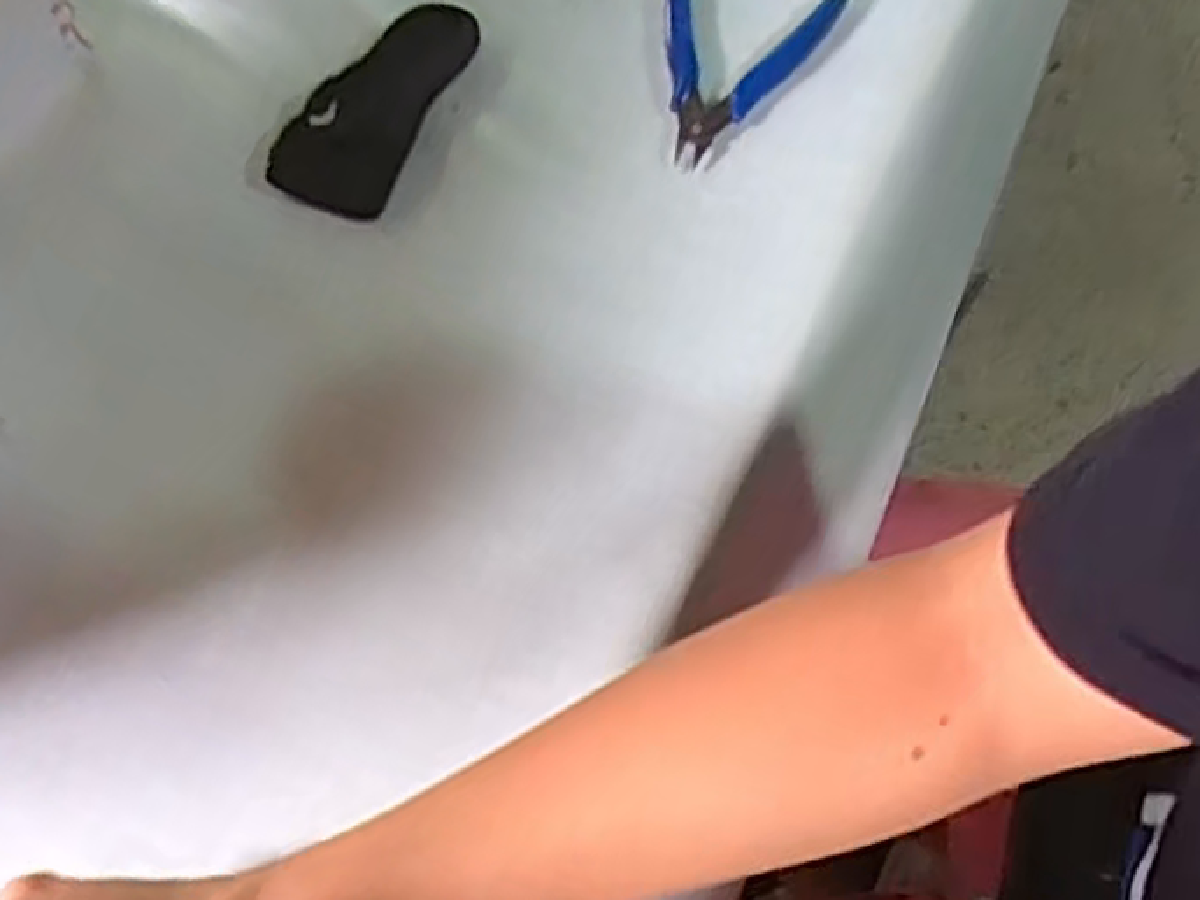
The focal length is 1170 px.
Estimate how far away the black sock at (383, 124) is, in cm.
52.8
